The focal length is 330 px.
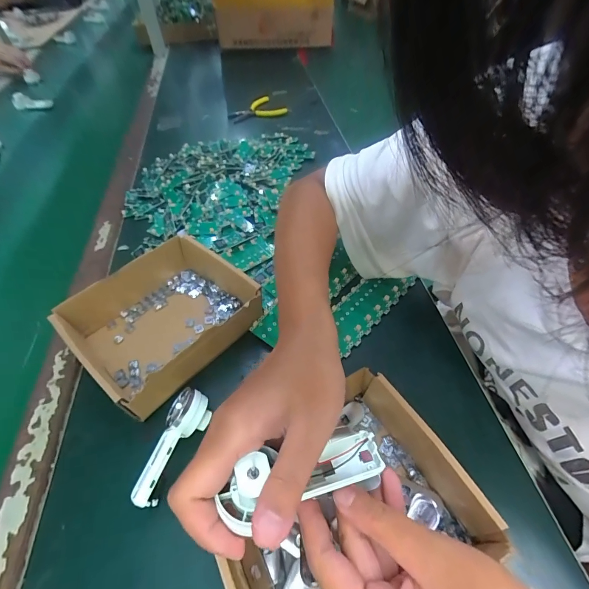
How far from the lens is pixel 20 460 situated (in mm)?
290

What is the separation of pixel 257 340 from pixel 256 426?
7.70 inches

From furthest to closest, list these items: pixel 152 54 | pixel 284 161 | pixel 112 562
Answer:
pixel 152 54, pixel 284 161, pixel 112 562

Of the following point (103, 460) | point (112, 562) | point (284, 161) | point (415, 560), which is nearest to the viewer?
point (415, 560)

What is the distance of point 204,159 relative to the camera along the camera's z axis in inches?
22.69

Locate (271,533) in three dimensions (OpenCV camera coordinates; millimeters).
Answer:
(-10, 102, 141)

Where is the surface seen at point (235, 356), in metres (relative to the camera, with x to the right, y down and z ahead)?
(-0.063, 0.065, 0.352)

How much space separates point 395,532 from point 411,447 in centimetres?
12.1

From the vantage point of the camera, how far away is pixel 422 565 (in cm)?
15.4

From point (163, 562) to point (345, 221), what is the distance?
33.0cm

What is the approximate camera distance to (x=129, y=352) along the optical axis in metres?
0.350

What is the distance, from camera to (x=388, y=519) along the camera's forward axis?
0.171 m

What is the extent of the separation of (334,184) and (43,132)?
96.7cm

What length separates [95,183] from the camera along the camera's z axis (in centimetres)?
116.9

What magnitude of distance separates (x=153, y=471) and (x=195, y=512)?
13.3 cm

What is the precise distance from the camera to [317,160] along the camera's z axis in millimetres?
611

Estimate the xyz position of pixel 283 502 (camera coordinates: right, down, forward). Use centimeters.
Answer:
(-0.5, 9.3, 14.7)

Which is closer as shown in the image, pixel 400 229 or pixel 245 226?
pixel 400 229

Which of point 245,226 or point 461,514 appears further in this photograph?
point 245,226

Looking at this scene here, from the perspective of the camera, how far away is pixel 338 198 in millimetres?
332

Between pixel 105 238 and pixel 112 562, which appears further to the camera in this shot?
pixel 105 238

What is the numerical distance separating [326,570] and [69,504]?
231 millimetres

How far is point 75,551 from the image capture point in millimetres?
247
